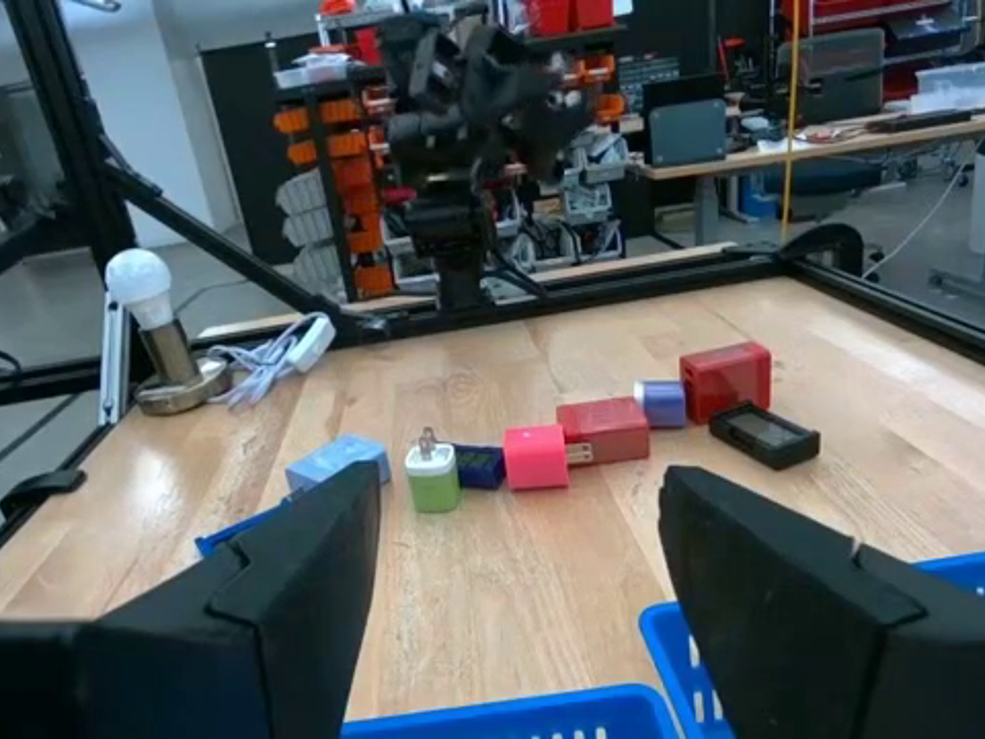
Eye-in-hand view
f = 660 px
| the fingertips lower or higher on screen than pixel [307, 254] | Lower. |
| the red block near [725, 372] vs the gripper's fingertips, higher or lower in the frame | Higher. |
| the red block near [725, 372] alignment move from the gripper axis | Right 18 cm, down 10 cm. |
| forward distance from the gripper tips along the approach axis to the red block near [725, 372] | 33 cm. |
